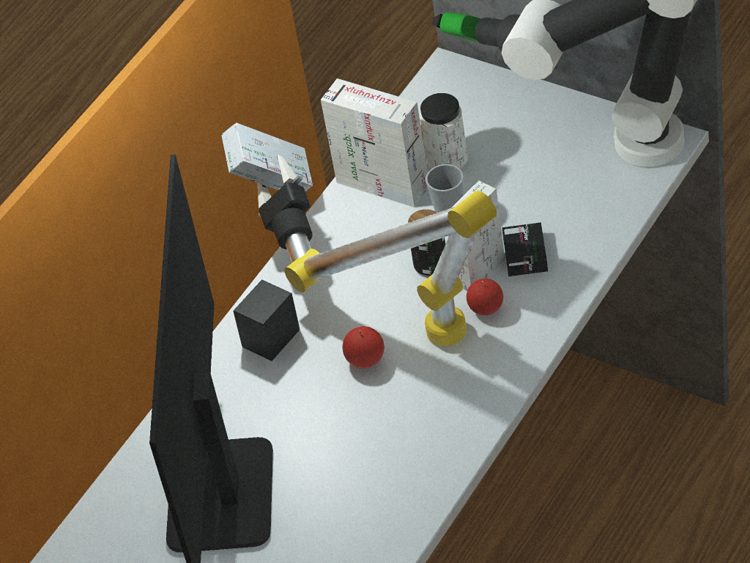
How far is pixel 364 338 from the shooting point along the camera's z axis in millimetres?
4043

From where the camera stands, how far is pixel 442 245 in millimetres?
4163

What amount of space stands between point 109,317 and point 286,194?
1.809ft

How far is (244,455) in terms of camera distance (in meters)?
3.977

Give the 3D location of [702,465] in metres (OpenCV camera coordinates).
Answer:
(0.663, 0.373, 4.867)

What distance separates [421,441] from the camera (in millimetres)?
3963

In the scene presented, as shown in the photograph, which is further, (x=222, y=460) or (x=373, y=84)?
(x=373, y=84)

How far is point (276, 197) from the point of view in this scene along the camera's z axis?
419.4cm

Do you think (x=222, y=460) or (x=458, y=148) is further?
(x=458, y=148)

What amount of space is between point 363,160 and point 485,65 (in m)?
0.391

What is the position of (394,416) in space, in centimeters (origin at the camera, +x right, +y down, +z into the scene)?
(3.2, 22.4, 400.7)

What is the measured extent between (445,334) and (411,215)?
0.226 meters

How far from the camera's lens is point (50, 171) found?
13.848 feet

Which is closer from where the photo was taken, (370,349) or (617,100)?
(370,349)

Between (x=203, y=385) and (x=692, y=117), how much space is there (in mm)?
1166

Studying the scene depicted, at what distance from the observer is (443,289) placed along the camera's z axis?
3.992 metres

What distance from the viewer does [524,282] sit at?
4.170 m
